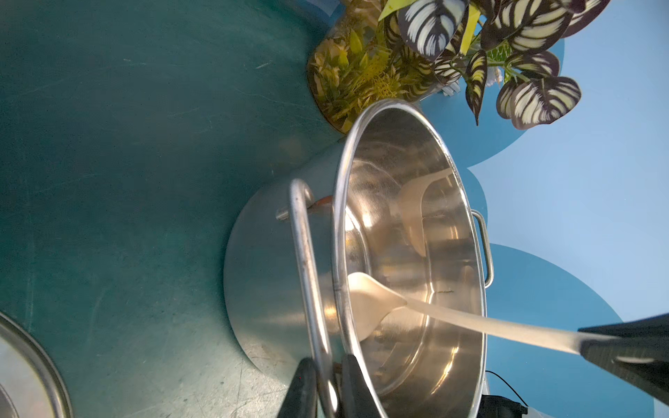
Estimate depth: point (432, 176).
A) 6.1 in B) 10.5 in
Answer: B
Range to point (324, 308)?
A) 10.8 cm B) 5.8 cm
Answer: A
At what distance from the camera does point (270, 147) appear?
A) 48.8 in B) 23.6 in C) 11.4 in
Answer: C
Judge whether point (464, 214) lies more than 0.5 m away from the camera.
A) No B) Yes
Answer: A
